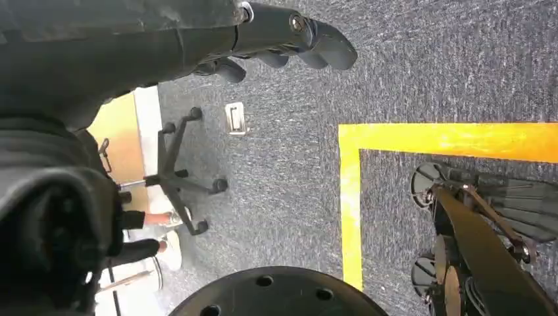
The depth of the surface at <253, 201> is 847 mm.
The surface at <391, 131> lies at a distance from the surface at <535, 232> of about 255 mm.
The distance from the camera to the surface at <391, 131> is 522 mm.
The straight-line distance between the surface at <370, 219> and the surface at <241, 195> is 433 mm.
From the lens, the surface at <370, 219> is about 580 mm away.
